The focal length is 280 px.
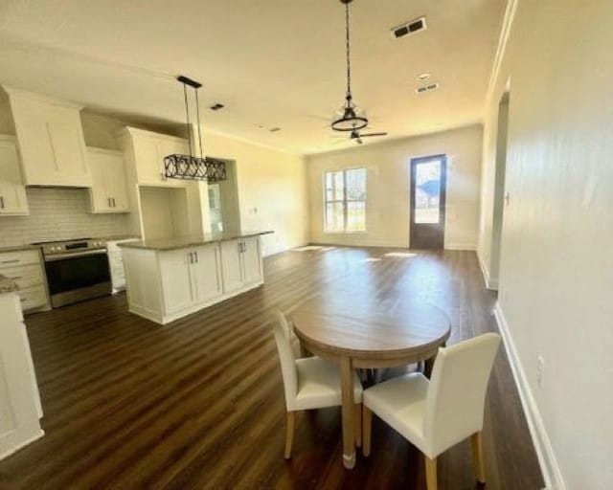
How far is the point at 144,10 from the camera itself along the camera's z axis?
93.2 inches

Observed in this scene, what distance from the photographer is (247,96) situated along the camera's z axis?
427 cm

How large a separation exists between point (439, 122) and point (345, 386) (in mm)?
6493

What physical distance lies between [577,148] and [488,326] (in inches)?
89.4

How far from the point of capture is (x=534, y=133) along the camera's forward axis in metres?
1.78

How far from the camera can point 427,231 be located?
7.54 m

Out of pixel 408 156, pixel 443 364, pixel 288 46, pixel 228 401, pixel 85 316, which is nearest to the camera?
pixel 443 364

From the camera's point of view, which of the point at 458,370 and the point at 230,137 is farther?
the point at 230,137

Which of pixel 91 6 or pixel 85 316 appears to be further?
pixel 85 316

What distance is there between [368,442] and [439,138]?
7379 mm

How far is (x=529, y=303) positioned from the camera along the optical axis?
1863mm

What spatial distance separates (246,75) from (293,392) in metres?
3.71

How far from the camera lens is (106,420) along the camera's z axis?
6.07 feet

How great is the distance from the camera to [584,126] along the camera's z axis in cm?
109

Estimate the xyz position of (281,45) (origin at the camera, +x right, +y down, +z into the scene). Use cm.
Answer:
(-27, -211, 297)

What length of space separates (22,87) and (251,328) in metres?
4.34

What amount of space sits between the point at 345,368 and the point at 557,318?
1.04 meters

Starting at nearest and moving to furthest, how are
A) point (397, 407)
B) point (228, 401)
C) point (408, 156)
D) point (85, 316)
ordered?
point (397, 407), point (228, 401), point (85, 316), point (408, 156)

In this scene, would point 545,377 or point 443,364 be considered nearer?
point 443,364

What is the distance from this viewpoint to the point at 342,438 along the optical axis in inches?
63.4

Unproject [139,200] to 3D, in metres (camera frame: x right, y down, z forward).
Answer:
(-2.99, -0.80, 5.02)

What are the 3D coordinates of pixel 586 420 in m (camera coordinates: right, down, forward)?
(1.01, 0.63, 1.01)

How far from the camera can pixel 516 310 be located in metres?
2.24
